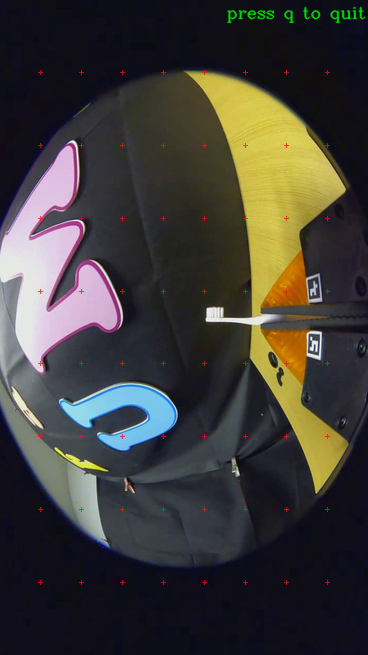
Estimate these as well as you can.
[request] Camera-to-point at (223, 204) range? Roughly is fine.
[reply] 228 millimetres
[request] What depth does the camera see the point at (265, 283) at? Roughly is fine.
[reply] 319 millimetres
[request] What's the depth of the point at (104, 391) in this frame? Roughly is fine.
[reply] 290 millimetres
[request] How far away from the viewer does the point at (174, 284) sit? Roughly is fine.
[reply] 264 millimetres
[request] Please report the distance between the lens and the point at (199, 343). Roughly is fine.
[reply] 349 millimetres
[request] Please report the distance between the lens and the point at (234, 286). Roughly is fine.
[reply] 330 millimetres
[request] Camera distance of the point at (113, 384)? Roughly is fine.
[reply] 293 millimetres
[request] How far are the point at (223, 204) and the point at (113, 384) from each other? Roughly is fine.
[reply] 410 millimetres
